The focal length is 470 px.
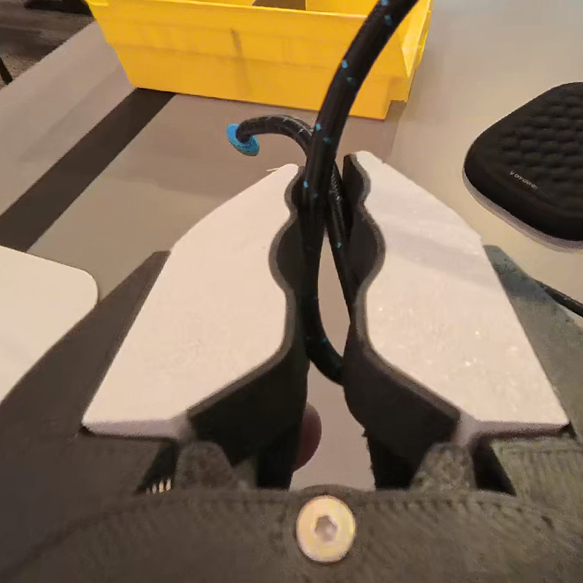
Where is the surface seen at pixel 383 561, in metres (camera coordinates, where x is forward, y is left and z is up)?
(0.052, -0.010, -0.026)

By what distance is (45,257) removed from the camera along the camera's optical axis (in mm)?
357

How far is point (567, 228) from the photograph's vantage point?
1.019ft

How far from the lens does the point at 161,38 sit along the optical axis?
0.397 meters

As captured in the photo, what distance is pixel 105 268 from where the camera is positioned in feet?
1.133

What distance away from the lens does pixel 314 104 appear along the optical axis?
410mm

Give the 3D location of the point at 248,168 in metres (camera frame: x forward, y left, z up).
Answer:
(0.388, 0.035, 0.107)

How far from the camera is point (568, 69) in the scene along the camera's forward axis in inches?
16.74

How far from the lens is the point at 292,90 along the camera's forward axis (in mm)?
405

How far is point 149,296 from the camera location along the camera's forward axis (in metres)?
0.086

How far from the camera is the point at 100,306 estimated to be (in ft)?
0.279
